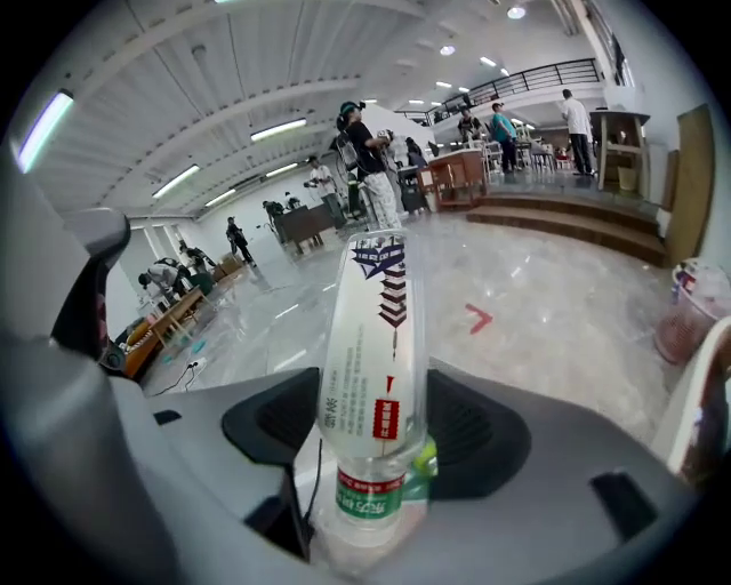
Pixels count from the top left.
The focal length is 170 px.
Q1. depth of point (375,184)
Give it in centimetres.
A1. 155.1 centimetres.

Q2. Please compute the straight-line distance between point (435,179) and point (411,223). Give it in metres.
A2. 0.704 metres.

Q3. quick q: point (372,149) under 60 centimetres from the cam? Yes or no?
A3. No.

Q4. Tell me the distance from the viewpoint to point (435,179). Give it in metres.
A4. 2.049 metres.

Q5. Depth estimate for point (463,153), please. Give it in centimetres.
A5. 150.0 centimetres.

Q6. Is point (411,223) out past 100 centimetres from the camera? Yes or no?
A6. Yes.

